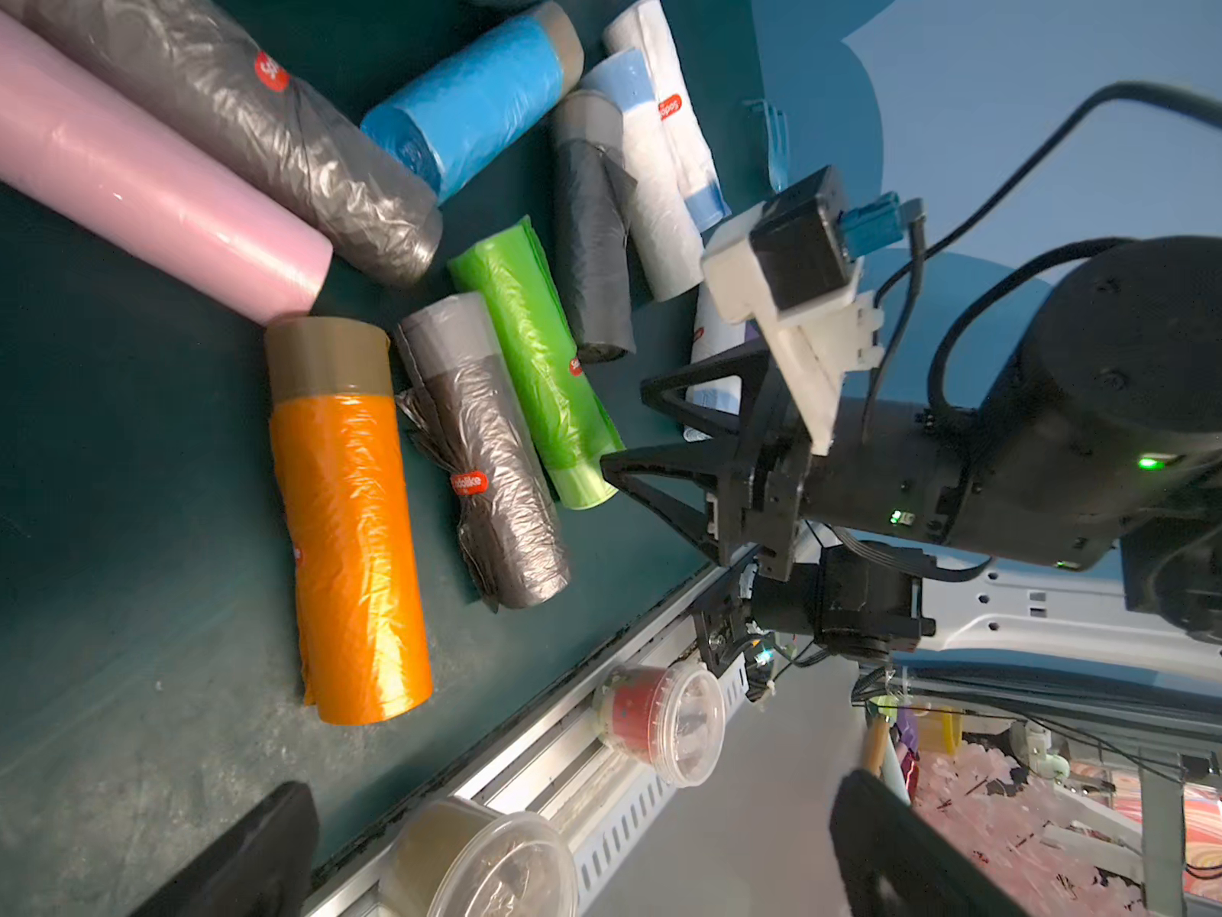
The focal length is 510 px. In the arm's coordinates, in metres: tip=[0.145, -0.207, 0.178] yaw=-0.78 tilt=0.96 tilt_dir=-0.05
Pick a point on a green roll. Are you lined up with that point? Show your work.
Green roll: at (501, 269)
Going straight down, the gripper lands at: (273, 656)
Error right in the picture ≈ 0.080 m
Error up in the picture ≈ 0.171 m
Picture right, in the arm's axes = (cos(yaw), sin(yaw)) = (cos(-0.78), sin(-0.78)) = (0.711, -0.703)
Picture up, in the arm's axes = (-sin(yaw), cos(yaw)) = (0.703, 0.711)
Move = error right × picture right + error up × picture up = 0.080 × (0.711, -0.703) + 0.171 × (0.703, 0.711) = (0.177, 0.065) m
New position = tip + move = (0.145, -0.207) + (0.177, 0.065) = (0.322, -0.142) m
Length of the move = √(0.177² + 0.065²) = 0.189 m
Lined up (within 0.02 m)? 0.189 ≥ 0.02, so no
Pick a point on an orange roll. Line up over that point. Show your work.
Orange roll: at (333, 422)
Going straight down, the gripper lands at: (273, 656)
Error right in the picture ≈ 0.004 m
Error up in the picture ≈ 0.086 m
Picture right, in the arm's axes = (cos(yaw), sin(yaw)) = (cos(-0.78), sin(-0.78)) = (0.711, -0.703)
Picture up, in the arm's axes = (-sin(yaw), cos(yaw)) = (0.703, 0.711)
Move = error right × picture right + error up × picture up = 0.004 × (0.711, -0.703) + 0.086 × (0.703, 0.711) = (0.063, 0.058) m
New position = tip + move = (0.145, -0.207) + (0.063, 0.058) = (0.208, -0.149) m
Length of the move = √(0.063² + 0.058²) = 0.086 m
Lined up before the move (within 0.02 m)? 0.086 ≥ 0.02, so no
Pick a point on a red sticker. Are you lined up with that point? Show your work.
Red sticker: at (272, 74)
Going straight down, the gripper lands at: (273, 656)
Error right in the picture ≈ -0.024 m
Error up in the picture ≈ 0.197 m
Picture right, in the arm's axes = (cos(yaw), sin(yaw)) = (cos(-0.78), sin(-0.78)) = (0.711, -0.703)
Picture up, in the arm's axes = (-sin(yaw), cos(yaw)) = (0.703, 0.711)
Move = error right × picture right + error up × picture up = -0.024 × (0.711, -0.703) + 0.197 × (0.703, 0.711) = (0.121, 0.157) m
New position = tip + move = (0.145, -0.207) + (0.121, 0.157) = (0.266, -0.050) m
Length of the move = √(0.121² + 0.157²) = 0.198 m
Lined up (within 0.02 m)? 0.198 ≥ 0.02, so no
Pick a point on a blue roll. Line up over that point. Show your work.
Blue roll: at (460, 112)
Going straight down, the gripper lands at: (273, 656)
Error right in the picture ≈ 0.051 m
Error up in the picture ≈ 0.230 m
Picture right, in the arm's axes = (cos(yaw), sin(yaw)) = (cos(-0.78), sin(-0.78)) = (0.711, -0.703)
Picture up, in the arm's axes = (-sin(yaw), cos(yaw)) = (0.703, 0.711)
Move = error right × picture right + error up × picture up = 0.051 × (0.711, -0.703) + 0.230 × (0.703, 0.711) = (0.198, 0.128) m
New position = tip + move = (0.145, -0.207) + (0.198, 0.128) = (0.343, -0.079) m
Length of the move = √(0.198² + 0.128²) = 0.236 m
Lined up before the move (within 0.02 m)? 0.236 ≥ 0.02, so no
